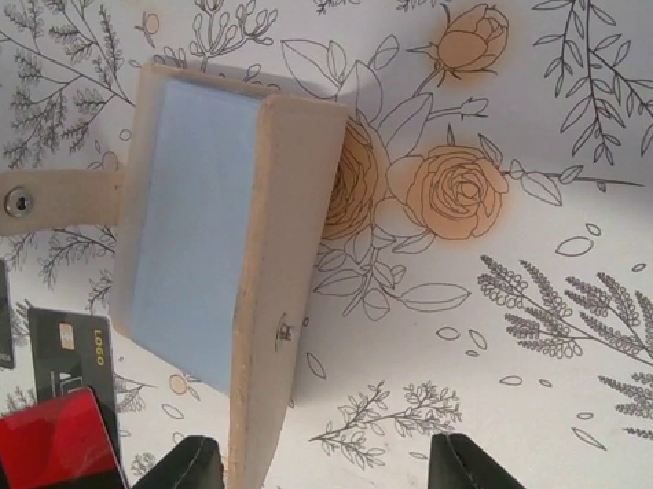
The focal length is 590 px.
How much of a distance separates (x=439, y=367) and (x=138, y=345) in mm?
125

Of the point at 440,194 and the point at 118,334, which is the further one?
the point at 118,334

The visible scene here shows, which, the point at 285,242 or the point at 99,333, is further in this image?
the point at 99,333

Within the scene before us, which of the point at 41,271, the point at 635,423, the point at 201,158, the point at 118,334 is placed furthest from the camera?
the point at 41,271

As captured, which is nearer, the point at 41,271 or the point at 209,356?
the point at 209,356

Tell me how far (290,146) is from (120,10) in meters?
0.122

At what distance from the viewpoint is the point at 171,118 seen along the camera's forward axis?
0.201 metres

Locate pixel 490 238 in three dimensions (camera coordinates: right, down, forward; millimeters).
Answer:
(44, -2, 161)

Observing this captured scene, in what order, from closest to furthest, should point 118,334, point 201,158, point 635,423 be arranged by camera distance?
point 635,423 < point 201,158 < point 118,334

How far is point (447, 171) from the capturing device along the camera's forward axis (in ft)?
0.539

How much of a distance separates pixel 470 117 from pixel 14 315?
22.7cm

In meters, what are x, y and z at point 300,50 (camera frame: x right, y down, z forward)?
(-0.008, -0.060, 0.183)

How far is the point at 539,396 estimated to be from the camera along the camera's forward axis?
15.9 centimetres

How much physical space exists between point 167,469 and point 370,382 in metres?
0.112

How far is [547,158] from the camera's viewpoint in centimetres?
15.1

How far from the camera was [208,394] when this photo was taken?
21.8 cm

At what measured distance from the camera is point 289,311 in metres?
0.167

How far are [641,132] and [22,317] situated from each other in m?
0.259

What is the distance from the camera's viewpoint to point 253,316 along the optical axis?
13.7 cm

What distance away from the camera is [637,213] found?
0.468ft

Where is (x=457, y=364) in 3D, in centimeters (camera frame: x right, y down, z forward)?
(3.8, 3.5, 16.9)

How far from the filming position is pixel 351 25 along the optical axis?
0.173 meters

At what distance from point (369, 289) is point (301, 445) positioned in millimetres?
62
